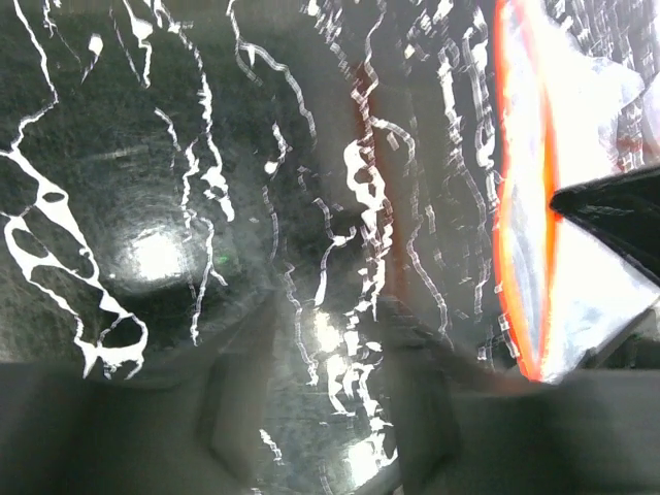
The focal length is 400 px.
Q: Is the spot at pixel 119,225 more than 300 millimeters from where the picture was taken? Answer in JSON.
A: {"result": false}
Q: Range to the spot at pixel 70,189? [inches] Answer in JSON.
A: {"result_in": 6.3}
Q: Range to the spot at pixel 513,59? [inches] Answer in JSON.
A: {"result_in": 13.3}
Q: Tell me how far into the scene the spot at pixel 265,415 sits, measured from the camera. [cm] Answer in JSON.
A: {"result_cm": 20.8}
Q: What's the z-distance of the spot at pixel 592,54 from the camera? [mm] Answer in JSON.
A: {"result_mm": 421}
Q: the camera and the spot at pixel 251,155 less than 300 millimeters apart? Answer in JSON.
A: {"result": true}
